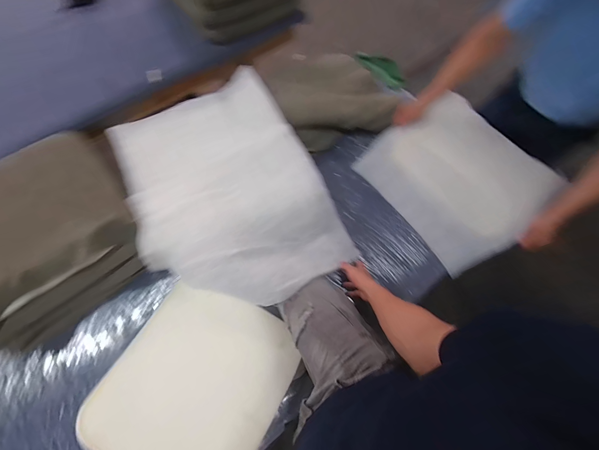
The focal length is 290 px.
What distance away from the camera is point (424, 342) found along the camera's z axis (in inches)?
17.46

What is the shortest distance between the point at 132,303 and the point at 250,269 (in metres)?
0.364

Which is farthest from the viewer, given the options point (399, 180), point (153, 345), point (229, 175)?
point (399, 180)

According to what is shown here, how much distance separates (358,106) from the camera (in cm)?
96.8

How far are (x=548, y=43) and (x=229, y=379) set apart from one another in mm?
1301

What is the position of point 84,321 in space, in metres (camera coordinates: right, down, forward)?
(-0.602, 0.270, 0.806)

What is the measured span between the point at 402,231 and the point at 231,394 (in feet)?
2.235

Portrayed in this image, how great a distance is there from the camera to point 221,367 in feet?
2.366

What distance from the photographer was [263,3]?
1.005m

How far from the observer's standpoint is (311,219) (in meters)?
0.839

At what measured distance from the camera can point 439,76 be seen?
149.0 centimetres

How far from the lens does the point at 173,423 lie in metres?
0.661

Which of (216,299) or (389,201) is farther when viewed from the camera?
(389,201)

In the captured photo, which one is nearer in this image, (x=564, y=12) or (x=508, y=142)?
(x=564, y=12)

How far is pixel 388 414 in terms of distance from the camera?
533mm

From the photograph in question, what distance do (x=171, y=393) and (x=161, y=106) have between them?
100.5 cm

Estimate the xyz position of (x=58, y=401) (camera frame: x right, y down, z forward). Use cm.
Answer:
(-59.9, 43.8, 71.6)

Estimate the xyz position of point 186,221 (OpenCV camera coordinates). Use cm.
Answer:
(-29.8, -0.9, 75.7)

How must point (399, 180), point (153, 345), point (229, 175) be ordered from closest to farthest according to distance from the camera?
point (153, 345)
point (229, 175)
point (399, 180)

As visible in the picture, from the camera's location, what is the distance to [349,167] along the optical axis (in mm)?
1003

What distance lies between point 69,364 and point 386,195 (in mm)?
1029

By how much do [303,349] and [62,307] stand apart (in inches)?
26.50
